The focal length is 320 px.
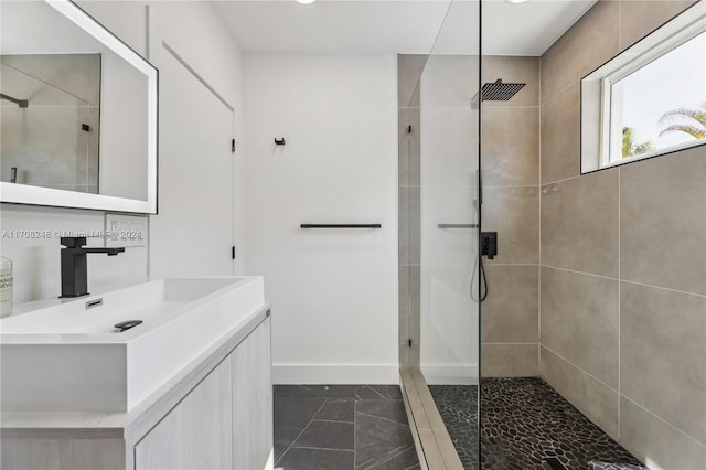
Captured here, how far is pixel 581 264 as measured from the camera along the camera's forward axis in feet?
6.62

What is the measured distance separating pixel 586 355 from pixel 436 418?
1065mm

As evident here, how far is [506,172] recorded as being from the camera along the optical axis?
2410mm

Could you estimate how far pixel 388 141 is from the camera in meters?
2.44

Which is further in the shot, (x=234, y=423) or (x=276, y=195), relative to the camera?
(x=276, y=195)

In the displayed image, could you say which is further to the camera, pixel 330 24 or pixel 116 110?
pixel 330 24

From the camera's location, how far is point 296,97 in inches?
95.7

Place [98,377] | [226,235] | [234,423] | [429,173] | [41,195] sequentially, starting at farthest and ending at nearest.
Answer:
[226,235] → [429,173] → [234,423] → [41,195] → [98,377]

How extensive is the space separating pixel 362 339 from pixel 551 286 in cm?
141

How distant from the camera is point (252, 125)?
2.43 m

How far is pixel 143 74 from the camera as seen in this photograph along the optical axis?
48.4 inches

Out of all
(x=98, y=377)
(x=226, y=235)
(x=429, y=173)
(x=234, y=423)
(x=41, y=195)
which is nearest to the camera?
(x=98, y=377)

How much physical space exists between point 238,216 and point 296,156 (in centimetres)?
62

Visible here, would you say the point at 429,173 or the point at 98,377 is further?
the point at 429,173

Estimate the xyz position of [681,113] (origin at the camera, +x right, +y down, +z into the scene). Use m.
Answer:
(1.49, -0.55, 1.48)

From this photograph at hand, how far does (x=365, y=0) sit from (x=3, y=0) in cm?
165

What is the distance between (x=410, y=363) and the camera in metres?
2.23

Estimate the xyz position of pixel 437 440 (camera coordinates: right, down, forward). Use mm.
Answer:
(402, 979, 1547)

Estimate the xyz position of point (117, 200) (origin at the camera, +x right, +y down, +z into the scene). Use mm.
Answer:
(-795, -117, 1097)

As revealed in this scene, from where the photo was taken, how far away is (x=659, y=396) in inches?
58.6

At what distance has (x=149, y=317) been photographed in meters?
1.05

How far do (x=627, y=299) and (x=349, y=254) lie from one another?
165 centimetres

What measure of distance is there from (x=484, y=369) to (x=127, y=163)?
248 cm
